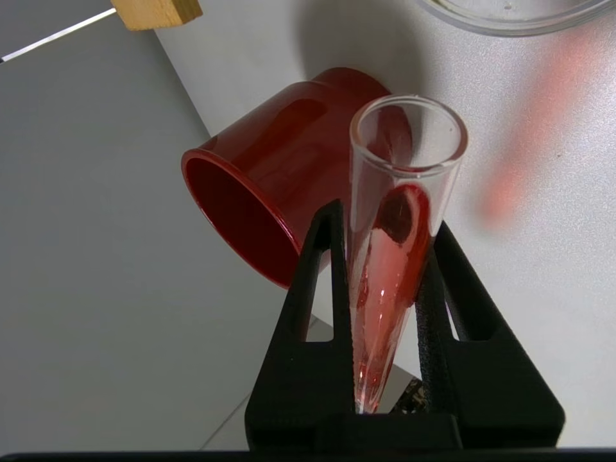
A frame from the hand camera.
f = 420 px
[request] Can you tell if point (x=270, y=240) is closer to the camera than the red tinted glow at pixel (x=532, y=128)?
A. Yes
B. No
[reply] B
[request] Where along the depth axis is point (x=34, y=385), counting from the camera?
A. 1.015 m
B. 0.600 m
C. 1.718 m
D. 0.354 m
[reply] D
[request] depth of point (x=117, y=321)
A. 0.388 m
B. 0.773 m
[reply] A
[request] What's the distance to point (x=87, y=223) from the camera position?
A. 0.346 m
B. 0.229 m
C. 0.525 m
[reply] A
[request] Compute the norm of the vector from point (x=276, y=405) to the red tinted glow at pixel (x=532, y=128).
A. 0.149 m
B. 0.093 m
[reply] A
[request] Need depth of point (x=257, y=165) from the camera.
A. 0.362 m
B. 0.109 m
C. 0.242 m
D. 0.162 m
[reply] D
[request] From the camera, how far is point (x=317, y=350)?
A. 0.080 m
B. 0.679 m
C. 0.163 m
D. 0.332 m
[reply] A
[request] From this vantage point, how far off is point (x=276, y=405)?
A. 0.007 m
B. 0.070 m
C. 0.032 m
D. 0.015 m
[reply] B
